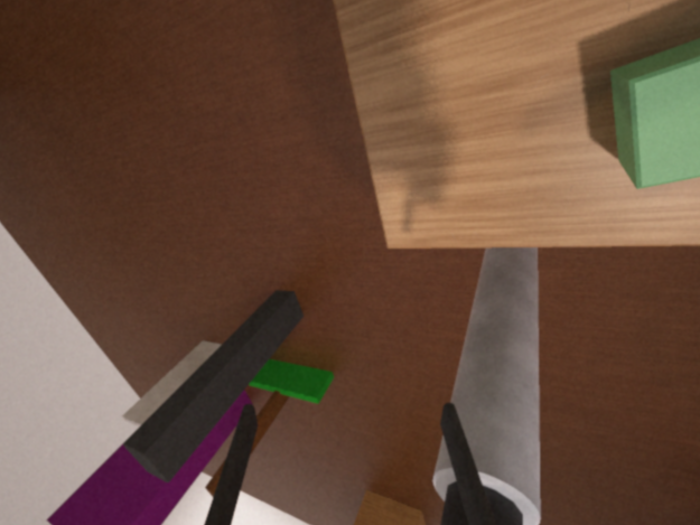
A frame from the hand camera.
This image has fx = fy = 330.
Depth-wise, the point at (649, 489) exceeds the block @ (662, 115) by 4.5 feet.
Depth-wise, the point at (655, 479) exceeds the point at (689, 418) by 0.7 feet.
Depth-wise, the point at (626, 419) exceeds the point at (672, 258) by 1.2 feet.
Depth-wise, the point at (258, 208) exceeds the point at (666, 148) by 4.8 feet.
